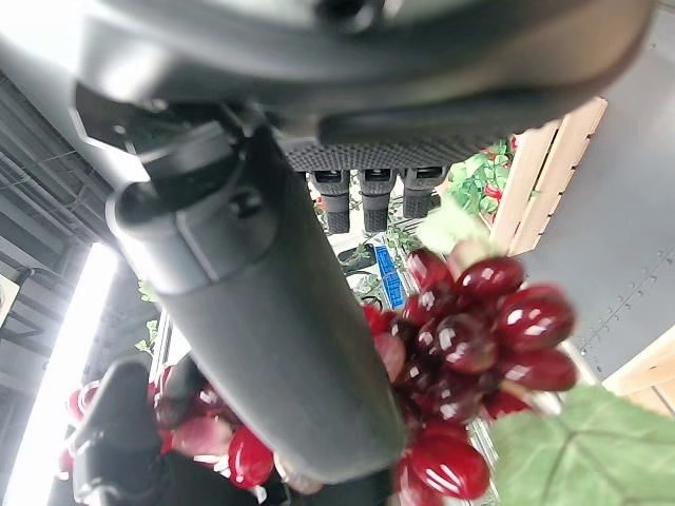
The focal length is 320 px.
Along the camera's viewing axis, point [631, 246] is 53.8 centimeters out.
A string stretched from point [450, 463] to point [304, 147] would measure 12.3 centimeters.
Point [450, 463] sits 11.9 centimeters from the camera.
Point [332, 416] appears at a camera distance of 6.2 centimeters.
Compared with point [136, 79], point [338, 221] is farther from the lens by 12.7 centimeters.
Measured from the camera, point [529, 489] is 15.1 centimeters away.
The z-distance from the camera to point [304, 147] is 7.5 centimeters.
